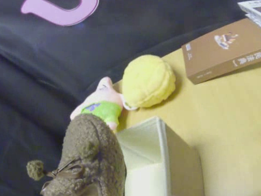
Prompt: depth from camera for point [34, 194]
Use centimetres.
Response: 51.3 cm

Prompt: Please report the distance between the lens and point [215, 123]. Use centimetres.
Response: 35.7 cm

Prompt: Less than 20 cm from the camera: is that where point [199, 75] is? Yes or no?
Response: no

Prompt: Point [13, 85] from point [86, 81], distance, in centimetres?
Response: 40.7 cm

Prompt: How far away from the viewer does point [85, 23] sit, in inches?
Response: 29.0 in

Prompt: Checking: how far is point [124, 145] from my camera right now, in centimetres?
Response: 30.7 cm

